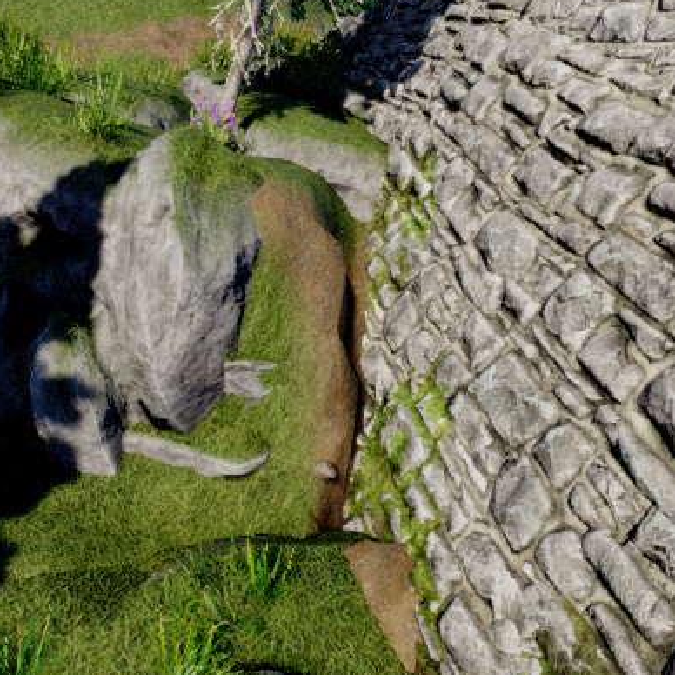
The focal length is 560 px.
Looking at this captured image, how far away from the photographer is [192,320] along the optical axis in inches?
214

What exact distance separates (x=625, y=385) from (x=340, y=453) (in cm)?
317

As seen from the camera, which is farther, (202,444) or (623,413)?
(202,444)

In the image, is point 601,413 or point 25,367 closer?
point 601,413

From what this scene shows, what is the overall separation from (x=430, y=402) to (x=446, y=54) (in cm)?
584

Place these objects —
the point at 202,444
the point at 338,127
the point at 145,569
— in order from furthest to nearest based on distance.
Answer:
the point at 338,127, the point at 202,444, the point at 145,569

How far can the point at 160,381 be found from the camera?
5.32 meters

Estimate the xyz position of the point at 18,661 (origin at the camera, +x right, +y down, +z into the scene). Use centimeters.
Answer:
(-239, 239, 425)

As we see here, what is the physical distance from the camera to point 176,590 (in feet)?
16.4

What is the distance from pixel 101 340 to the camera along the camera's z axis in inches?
221

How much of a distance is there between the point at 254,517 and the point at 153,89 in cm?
785

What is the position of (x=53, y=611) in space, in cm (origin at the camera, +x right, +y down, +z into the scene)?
(-237, 224, 469)

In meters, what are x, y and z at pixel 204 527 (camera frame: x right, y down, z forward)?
(-1.42, 1.97, 6.00)

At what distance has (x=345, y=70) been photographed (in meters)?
13.4

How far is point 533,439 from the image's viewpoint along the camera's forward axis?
4.91 meters

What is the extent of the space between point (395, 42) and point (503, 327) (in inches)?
310

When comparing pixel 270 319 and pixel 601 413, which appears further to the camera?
pixel 270 319

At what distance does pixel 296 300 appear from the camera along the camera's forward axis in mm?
6335

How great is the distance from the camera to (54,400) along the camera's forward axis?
5275mm

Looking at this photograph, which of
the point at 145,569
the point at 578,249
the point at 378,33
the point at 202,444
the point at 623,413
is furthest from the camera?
the point at 378,33

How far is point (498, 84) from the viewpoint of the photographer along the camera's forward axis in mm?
6767

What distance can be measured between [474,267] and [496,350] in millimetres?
1118

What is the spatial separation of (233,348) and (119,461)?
1.69 meters
